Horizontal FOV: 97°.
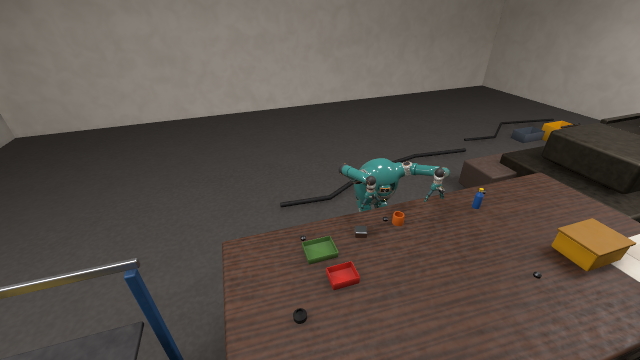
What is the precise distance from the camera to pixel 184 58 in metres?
6.51

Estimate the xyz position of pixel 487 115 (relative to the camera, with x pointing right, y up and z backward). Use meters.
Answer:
(4.057, 1.562, -6.936)

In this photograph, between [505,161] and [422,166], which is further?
[505,161]

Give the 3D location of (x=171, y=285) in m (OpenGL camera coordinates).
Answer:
(-1.491, -1.059, -2.875)

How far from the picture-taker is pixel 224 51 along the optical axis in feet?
21.92

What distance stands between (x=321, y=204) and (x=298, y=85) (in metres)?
4.63

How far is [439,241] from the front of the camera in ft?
7.02

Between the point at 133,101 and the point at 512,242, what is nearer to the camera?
the point at 512,242

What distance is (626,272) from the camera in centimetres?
185.8

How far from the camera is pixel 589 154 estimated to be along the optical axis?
130.39 inches

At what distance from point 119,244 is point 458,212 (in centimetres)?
370.7

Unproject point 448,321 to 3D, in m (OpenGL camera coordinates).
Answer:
(0.720, -0.793, -1.605)

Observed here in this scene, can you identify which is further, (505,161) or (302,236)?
(505,161)

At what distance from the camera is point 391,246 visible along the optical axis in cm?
210.7

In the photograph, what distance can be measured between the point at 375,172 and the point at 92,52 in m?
6.78

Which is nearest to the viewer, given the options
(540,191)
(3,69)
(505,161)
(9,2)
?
(540,191)

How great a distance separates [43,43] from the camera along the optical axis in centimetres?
566.3

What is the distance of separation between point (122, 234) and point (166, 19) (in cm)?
485.7

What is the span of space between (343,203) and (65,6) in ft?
21.46

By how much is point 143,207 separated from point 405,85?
24.609ft

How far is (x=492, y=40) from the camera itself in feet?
28.53

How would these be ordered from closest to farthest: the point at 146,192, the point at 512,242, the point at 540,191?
the point at 512,242, the point at 540,191, the point at 146,192

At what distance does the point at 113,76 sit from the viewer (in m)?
6.27
